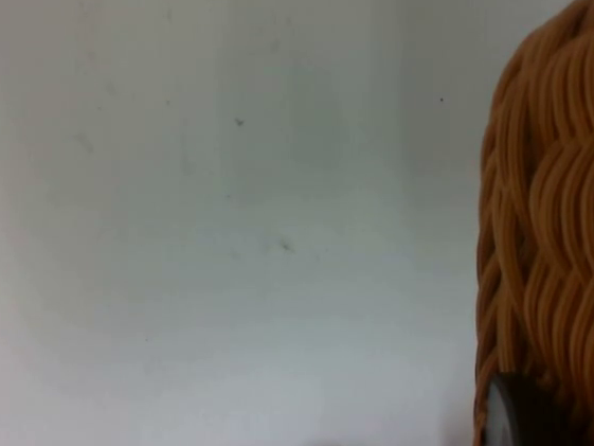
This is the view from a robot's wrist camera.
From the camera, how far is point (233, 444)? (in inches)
11.5 inches
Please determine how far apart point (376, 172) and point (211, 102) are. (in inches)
3.4 inches
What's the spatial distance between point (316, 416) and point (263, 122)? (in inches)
5.6 inches
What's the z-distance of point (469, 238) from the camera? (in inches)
13.5 inches
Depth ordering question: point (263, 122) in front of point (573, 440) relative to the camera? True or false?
false
